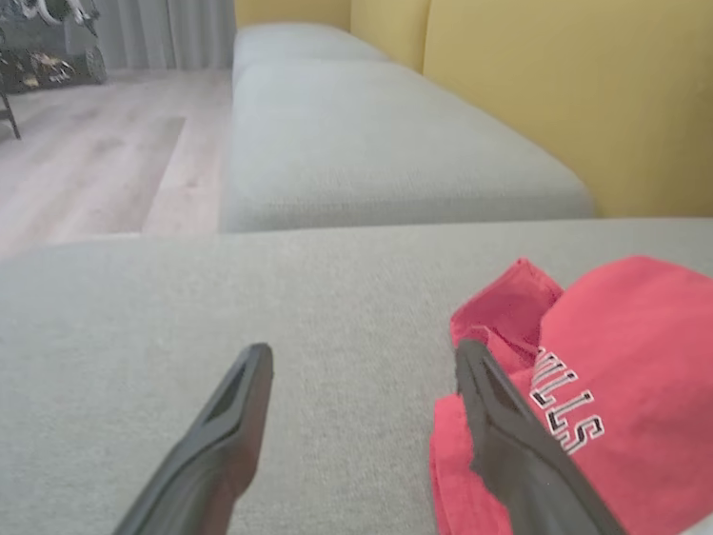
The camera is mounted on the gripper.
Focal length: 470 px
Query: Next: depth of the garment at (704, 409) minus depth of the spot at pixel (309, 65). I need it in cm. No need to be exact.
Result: about -116 centimetres
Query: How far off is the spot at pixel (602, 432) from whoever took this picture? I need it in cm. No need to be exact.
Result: about 20 centimetres
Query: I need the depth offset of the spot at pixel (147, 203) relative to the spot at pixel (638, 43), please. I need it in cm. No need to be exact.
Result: about 73 centimetres
